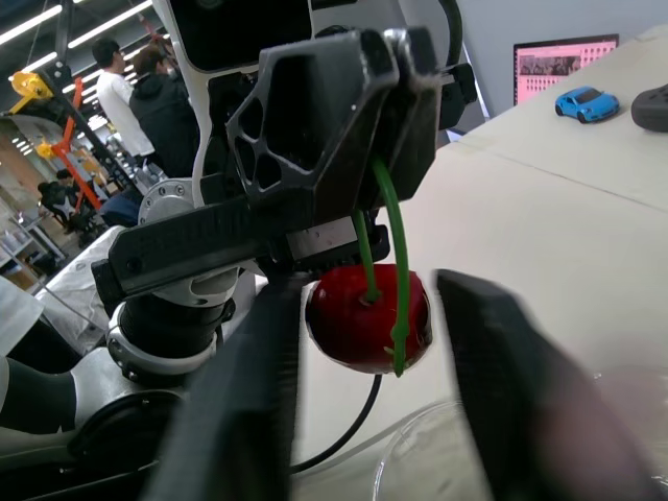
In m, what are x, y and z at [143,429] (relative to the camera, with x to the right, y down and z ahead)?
(-0.120, 0.111, 0.257)

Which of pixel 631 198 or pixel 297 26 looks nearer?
pixel 297 26

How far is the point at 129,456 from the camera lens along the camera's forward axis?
0.255 metres

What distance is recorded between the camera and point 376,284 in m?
0.089

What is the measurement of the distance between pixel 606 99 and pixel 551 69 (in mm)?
473

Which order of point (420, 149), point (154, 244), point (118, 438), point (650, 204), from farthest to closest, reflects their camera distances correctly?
point (650, 204) > point (118, 438) > point (154, 244) > point (420, 149)

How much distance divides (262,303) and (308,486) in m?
0.265

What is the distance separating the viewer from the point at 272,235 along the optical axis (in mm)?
110

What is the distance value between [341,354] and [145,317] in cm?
19.0

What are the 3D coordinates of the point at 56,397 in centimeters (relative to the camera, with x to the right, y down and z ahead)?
(-16.8, 8.7, 24.7)

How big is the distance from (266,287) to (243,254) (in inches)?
1.40

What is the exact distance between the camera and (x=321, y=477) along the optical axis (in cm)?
28.8

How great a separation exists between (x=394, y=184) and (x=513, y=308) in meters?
0.031

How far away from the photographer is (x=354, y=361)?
92 millimetres

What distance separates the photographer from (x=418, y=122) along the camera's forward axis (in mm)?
66

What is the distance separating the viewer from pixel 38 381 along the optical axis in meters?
0.244

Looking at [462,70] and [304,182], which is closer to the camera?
[304,182]

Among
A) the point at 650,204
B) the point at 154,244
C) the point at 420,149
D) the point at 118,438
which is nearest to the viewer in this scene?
the point at 420,149

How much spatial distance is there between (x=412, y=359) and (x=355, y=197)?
39 millimetres

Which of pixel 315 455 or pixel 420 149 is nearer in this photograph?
pixel 420 149

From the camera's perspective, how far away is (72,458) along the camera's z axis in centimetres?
24.0

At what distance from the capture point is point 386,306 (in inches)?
3.45

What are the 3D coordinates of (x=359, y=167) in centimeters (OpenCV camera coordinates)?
(0.4, -1.4, 6.9)
